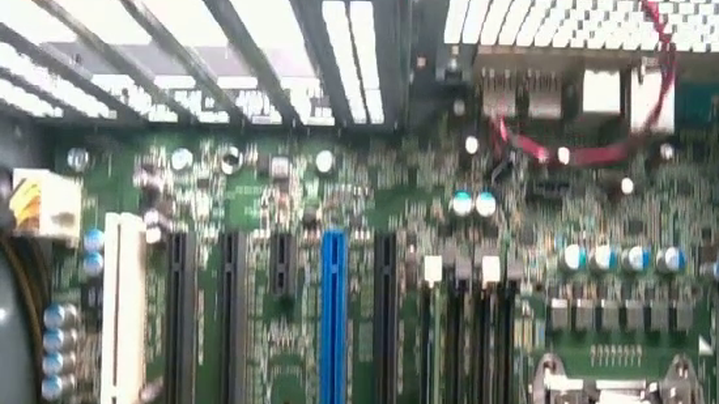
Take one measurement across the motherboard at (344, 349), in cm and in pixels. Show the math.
Real size ≈ 27.0 cm
Edges: (49, 359), (716, 337)
Apparent size = sqrt((716 - 49)^2 + (359 - 337)^2) = 667 px
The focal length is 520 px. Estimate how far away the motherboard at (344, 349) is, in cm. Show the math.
Distance = focal length * real size / apparent size = 520 * 27.0 / 667 = 21.0 cm
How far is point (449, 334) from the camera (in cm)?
21.0
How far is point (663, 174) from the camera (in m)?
0.217
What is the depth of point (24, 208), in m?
0.179
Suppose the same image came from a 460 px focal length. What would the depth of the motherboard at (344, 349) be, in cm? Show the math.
Distance = focal length * real size / apparent size = 460 * 27.0 / 667 = 18.6 cm
